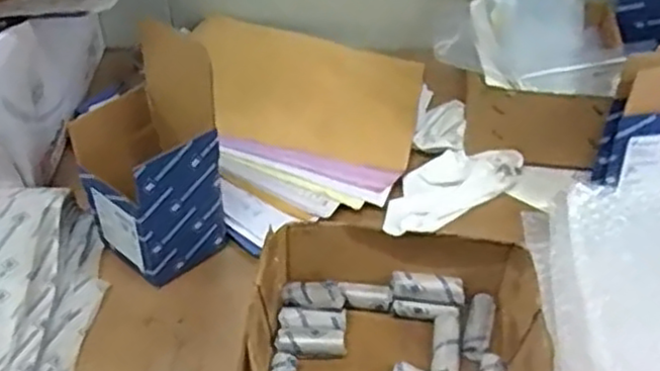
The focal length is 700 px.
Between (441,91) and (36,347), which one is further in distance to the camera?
(441,91)

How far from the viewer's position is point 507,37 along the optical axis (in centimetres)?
78.8

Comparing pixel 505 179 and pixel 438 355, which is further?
pixel 505 179

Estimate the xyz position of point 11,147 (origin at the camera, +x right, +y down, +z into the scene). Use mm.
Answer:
(-309, -38, 646)

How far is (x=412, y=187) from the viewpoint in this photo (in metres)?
0.752

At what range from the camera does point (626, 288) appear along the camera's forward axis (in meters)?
0.642

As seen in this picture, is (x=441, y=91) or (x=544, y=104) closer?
(x=544, y=104)

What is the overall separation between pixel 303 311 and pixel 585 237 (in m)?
0.264

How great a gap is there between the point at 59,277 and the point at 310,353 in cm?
25.4

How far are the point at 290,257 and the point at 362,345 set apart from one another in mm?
99

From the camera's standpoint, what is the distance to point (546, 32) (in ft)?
2.629

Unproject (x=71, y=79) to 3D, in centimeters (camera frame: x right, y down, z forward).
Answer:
(-29.5, -12.1, 76.7)

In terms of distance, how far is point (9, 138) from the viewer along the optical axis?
0.651m

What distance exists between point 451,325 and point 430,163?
0.206 meters

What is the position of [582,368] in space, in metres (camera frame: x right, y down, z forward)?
(0.200, 0.148, 0.595)

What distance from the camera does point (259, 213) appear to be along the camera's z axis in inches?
28.24

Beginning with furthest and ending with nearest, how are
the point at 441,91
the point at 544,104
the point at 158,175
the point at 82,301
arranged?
the point at 441,91 → the point at 544,104 → the point at 82,301 → the point at 158,175

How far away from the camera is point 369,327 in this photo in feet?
2.083

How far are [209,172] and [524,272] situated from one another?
10.88 inches

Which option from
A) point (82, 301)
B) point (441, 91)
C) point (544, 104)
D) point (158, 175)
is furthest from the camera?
point (441, 91)

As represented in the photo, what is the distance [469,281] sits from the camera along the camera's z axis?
645 millimetres

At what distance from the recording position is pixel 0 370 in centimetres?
56.2

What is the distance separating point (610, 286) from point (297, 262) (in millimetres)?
269
